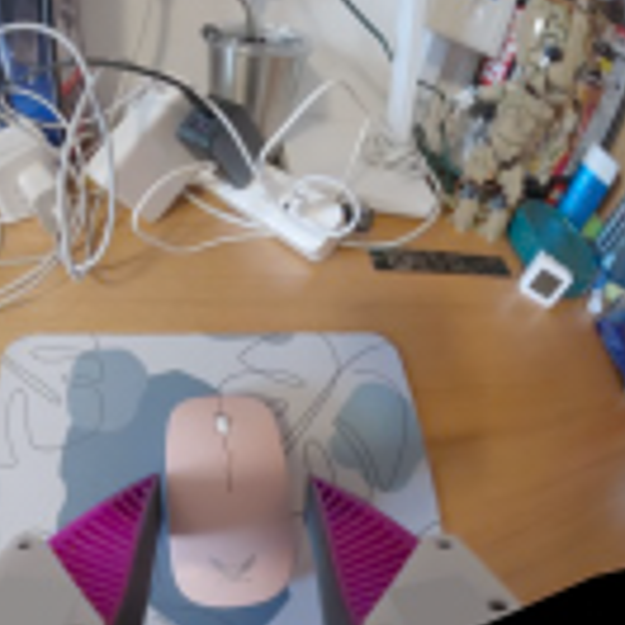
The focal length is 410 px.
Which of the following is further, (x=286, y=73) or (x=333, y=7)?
(x=333, y=7)

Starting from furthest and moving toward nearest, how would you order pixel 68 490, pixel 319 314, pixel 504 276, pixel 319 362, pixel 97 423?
pixel 504 276, pixel 319 314, pixel 319 362, pixel 97 423, pixel 68 490

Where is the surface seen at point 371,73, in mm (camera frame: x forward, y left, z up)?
(389, -75, 254)

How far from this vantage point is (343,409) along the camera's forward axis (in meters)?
0.250

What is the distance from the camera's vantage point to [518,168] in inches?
14.11

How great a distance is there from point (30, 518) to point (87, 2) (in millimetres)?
417

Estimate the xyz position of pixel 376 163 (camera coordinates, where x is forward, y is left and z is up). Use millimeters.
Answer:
(385, -67, 144)

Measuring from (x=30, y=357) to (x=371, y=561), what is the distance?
0.228m

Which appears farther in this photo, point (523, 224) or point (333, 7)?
point (523, 224)

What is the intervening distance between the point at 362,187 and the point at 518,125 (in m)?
0.166

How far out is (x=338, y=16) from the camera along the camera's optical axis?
0.331m

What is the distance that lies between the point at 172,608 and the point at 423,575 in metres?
0.142

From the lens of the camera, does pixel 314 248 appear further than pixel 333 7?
No

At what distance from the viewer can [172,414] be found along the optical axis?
0.658 feet

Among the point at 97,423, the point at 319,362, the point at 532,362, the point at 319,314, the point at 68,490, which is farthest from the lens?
the point at 532,362

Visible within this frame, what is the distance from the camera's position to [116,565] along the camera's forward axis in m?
0.085

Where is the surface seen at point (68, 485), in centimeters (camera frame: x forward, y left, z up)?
(17.9, 12.6, -9.4)

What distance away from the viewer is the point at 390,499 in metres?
0.222

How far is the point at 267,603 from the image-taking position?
6.77 inches

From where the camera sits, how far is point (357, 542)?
0.361ft

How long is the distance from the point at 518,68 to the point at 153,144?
31.2cm

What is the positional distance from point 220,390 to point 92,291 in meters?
0.115

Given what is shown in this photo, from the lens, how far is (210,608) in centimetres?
16.3
